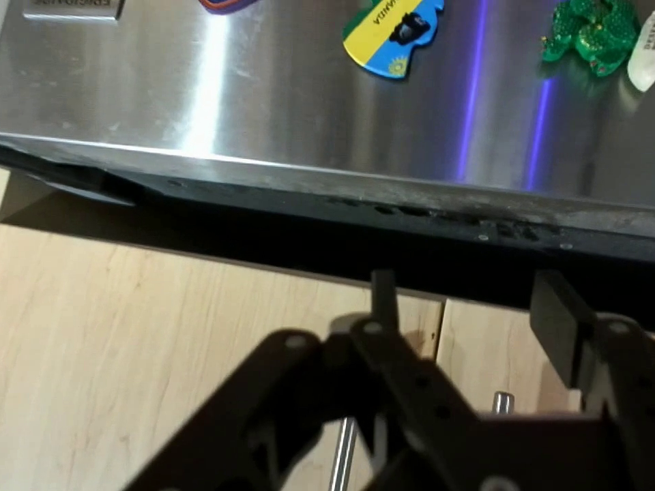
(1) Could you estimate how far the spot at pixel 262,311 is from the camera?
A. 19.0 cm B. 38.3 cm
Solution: B
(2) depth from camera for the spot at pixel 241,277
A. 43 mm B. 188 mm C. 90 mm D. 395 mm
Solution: D
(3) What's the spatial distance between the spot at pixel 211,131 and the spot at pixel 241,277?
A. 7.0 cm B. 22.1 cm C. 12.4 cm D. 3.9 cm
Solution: C
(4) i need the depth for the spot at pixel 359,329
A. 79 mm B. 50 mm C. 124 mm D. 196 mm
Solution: C
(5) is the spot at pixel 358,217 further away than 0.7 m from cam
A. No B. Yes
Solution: A
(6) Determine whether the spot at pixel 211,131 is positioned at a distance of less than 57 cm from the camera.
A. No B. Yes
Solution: B
